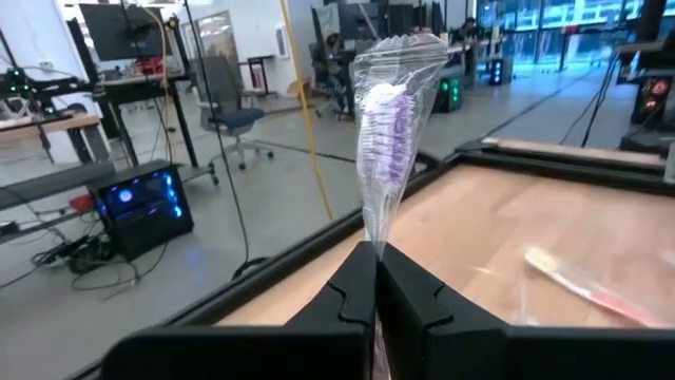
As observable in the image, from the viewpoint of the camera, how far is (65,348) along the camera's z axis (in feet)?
4.744

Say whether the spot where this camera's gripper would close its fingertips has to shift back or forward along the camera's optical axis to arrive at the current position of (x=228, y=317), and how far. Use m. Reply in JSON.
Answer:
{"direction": "forward", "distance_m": 0.212}

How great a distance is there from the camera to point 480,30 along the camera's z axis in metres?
4.760

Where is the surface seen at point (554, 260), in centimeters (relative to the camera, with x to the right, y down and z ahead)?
(21.9, 6.8, 34.7)

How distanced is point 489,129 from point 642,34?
2.662m

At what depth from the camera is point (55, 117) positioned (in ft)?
6.628

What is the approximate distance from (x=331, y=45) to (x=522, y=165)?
4672 mm

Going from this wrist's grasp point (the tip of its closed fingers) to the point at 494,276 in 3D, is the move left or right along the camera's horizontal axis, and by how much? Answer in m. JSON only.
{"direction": "right", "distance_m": 0.142}

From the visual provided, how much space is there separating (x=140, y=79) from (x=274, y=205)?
137.0 cm

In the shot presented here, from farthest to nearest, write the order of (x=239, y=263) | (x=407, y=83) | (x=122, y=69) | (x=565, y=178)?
(x=122, y=69), (x=239, y=263), (x=565, y=178), (x=407, y=83)

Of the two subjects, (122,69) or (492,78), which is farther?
(492,78)

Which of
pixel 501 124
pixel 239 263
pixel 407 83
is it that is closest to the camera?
pixel 407 83

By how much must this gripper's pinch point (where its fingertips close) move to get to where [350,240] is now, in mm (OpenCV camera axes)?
(3, 38, 316)

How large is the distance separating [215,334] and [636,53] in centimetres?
125.9

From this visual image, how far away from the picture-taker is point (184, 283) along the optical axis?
1.777 meters

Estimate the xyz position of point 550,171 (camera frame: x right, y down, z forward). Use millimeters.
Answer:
(327, -35, 530)

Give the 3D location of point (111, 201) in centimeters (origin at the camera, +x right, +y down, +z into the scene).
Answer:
(-132.8, 4.1, 196.6)

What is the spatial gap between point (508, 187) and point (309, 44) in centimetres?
507.5

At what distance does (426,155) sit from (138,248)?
2088 mm

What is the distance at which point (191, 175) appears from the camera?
10.035 feet

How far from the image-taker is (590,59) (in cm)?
453.4

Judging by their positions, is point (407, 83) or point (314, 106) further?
point (314, 106)

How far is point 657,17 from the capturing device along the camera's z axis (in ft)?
2.895

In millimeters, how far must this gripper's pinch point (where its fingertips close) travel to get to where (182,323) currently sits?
257

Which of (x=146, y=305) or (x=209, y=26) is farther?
(x=209, y=26)

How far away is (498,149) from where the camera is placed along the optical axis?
2.051 feet

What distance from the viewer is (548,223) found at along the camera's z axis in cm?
41.2
